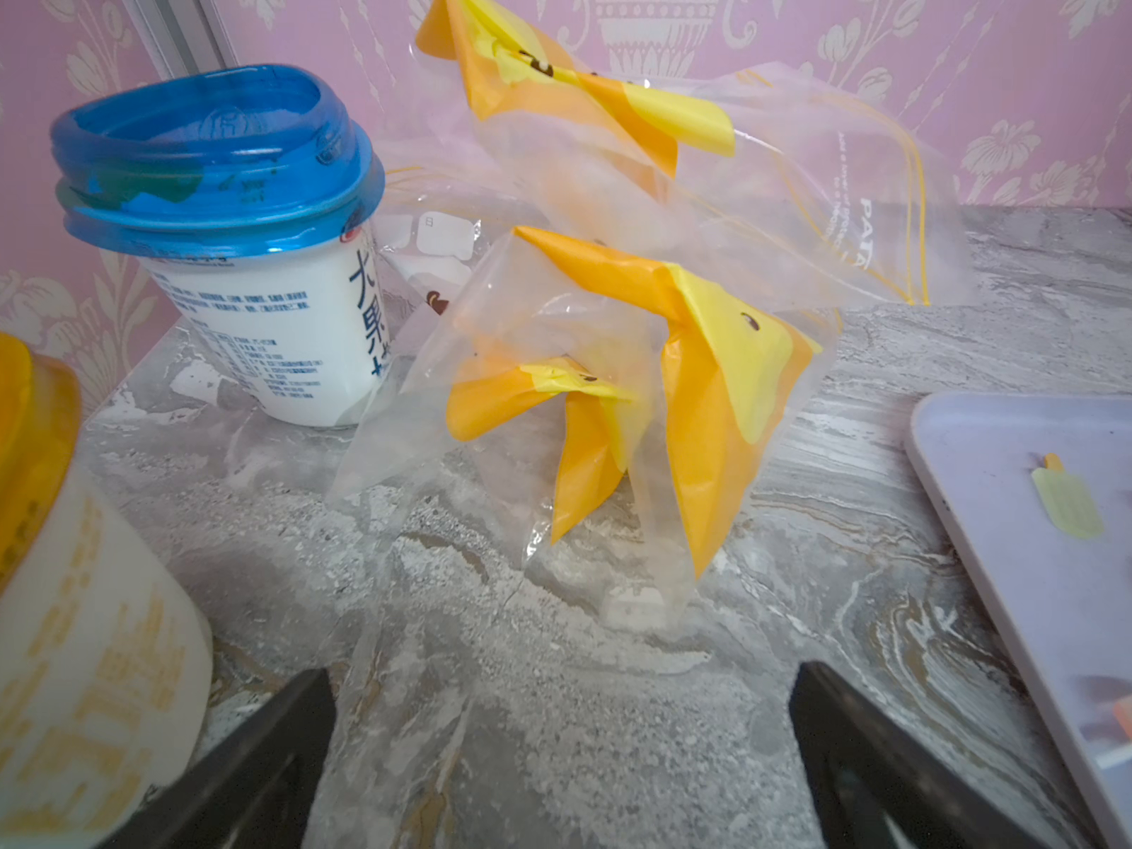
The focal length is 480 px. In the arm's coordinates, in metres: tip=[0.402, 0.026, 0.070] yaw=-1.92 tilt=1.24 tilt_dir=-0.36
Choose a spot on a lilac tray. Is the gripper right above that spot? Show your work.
Lilac tray: pixel (1096, 641)
Spot straight below the gripper: (561, 757)
Offset right in the image ≈ 0.173 m
Offset up in the image ≈ 0.028 m
Image right, in the arm's axes = (cos(yaw), sin(yaw)) = (cos(-1.92), sin(-1.92)) = (-0.342, -0.940)
Image up, in the arm's axes = (-sin(yaw), cos(yaw)) = (0.940, -0.342)
Move = offset right · image right + offset up · image up = 0.173 · (-0.342, -0.940) + 0.028 · (0.940, -0.342) = (-0.033, -0.172) m
Goal = tip + move = (0.402, 0.026) + (-0.033, -0.172) = (0.369, -0.146) m
Length of the move = √((-0.033)² + (-0.172)²) = 0.175 m
Lined up (within 0.02 m)? 0.175 ≥ 0.02, so no
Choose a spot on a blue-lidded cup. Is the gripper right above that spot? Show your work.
Blue-lidded cup: pixel (223, 178)
Spot straight below the gripper: (561, 757)
Offset right in the image ≈ -0.100 m
Offset up in the image ≈ 0.115 m
Image right, in the arm's axes = (cos(yaw), sin(yaw)) = (cos(-1.92), sin(-1.92)) = (-0.342, -0.940)
Image up, in the arm's axes = (-sin(yaw), cos(yaw)) = (0.940, -0.342)
Move = offset right · image right + offset up · image up = -0.100 · (-0.342, -0.940) + 0.115 · (0.940, -0.342) = (0.142, 0.055) m
Goal = tip + move = (0.402, 0.026) + (0.142, 0.055) = (0.544, 0.081) m
Length of the move = √(0.142² + 0.055²) = 0.152 m
Lined up (within 0.02 m)? 0.152 ≥ 0.02, so no
